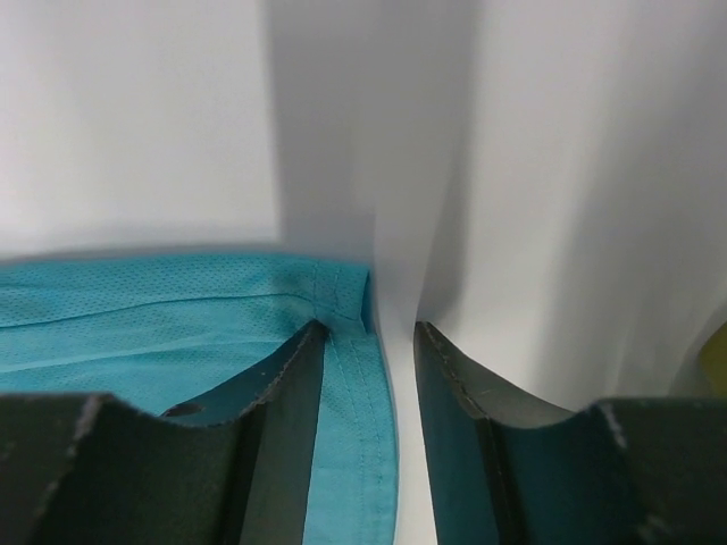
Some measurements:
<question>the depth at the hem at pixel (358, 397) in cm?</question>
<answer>17.1</answer>
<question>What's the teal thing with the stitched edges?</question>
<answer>It's a piece of fabric, like a cloth or garment.</answer>
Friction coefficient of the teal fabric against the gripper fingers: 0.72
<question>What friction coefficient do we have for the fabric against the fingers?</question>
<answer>The friction coefficient is 0.72.</answer>
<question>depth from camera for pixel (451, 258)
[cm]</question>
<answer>14.9</answer>
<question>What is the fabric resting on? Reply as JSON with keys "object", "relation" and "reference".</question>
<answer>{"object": "teal fabric", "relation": "on", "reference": "white surface"}</answer>
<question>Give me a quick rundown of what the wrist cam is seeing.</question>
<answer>A teal fabric item with stitched edges lies on a plain white surface, with one corner folded over near the gripper. Two dark gripper fingers reach in from the bottom of the frame, and soft shadows fall across the surface. Part of a yellowish object shows at the right edge.</answer>
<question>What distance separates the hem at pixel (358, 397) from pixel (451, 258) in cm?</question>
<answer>6.7</answer>
